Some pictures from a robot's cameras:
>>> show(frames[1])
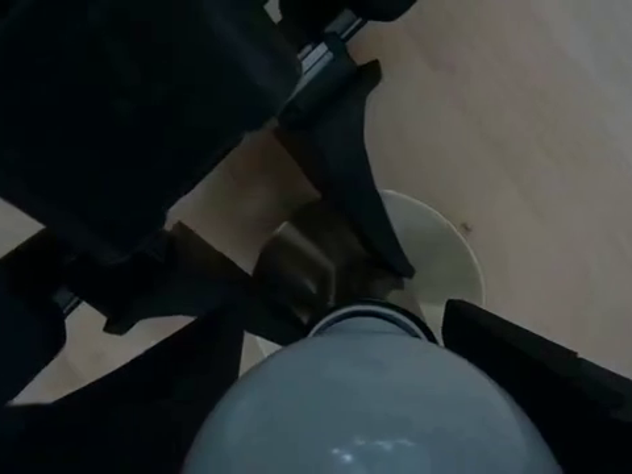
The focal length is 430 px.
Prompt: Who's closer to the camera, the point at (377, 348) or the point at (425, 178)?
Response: the point at (377, 348)

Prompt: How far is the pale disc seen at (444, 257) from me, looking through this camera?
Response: about 189 mm

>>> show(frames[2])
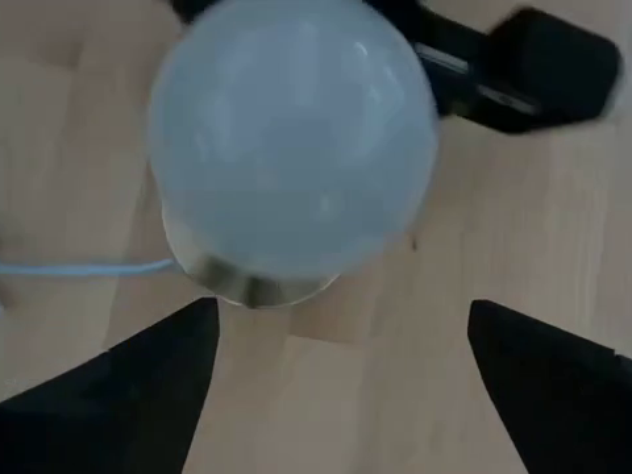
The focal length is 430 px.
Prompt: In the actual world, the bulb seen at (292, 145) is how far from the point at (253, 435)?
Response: about 175 mm

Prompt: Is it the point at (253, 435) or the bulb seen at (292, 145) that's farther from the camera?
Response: the point at (253, 435)

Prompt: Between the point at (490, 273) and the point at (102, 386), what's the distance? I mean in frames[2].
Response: about 220 mm

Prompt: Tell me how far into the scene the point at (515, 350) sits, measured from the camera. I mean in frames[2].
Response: about 87 mm

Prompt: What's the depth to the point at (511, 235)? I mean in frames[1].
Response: about 187 mm

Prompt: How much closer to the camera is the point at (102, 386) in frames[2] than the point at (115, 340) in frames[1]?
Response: 145 mm

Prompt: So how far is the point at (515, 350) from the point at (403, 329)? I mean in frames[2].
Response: about 144 mm

